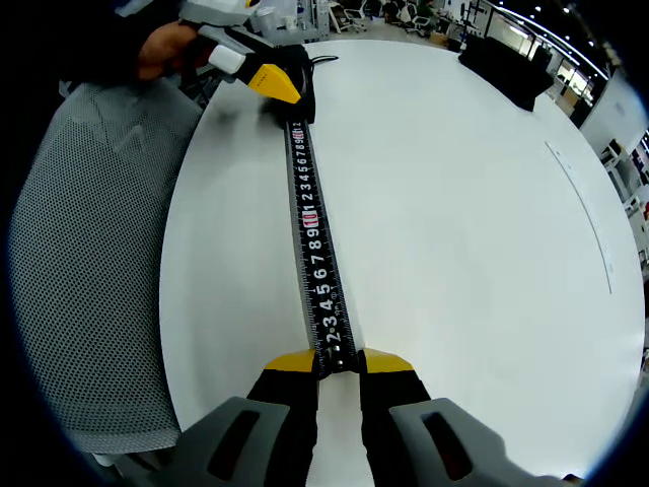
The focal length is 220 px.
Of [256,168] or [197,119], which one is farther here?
[197,119]

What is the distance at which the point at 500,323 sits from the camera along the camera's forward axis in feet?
0.404

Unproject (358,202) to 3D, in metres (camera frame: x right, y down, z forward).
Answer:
(0.020, -0.037, 0.164)

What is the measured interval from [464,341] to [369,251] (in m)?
0.098

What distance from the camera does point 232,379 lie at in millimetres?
119

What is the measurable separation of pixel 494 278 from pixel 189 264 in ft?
0.826

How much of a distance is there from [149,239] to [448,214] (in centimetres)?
29.0

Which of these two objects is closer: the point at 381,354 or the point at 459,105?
the point at 381,354

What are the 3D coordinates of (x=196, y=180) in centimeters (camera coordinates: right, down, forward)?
(-14.5, -7.3, 18.6)

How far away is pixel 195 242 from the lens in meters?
0.159

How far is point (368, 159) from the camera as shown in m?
0.181

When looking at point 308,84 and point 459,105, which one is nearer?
point 308,84

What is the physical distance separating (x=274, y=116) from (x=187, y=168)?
12.1 cm

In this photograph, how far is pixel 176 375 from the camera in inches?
4.62

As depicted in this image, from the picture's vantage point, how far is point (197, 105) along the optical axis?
0.245 meters

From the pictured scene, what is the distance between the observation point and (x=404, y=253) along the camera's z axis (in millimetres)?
148

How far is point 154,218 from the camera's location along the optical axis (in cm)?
17.7

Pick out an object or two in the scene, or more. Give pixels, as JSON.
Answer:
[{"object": "grey mesh chair", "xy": [91, 274]}]
